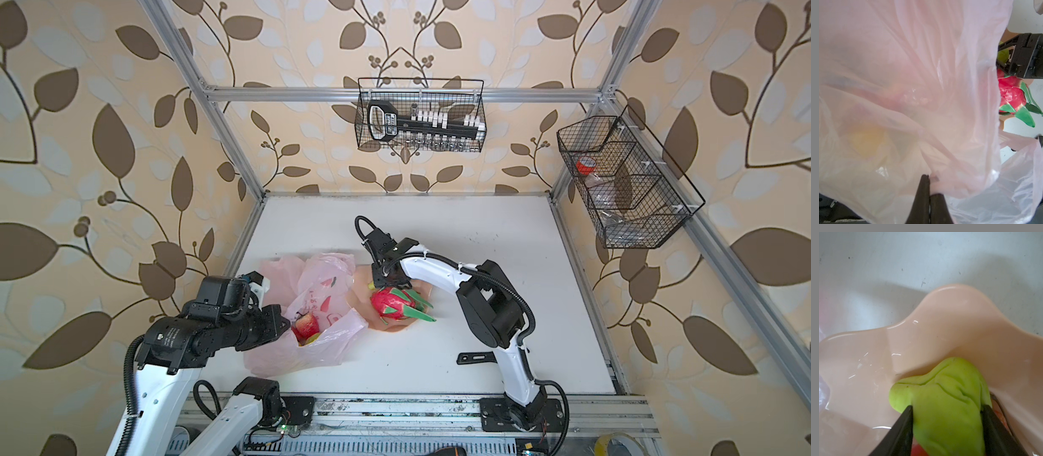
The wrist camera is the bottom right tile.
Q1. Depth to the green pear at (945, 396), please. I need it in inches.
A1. 3.2 in

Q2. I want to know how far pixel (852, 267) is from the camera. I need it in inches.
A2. 6.3 in

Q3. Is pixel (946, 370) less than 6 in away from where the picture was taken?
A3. yes

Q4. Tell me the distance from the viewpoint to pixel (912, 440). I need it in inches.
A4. 3.5 in

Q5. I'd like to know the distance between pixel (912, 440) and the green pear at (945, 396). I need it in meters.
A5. 0.038 m

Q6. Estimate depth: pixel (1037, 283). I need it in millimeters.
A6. 107 mm

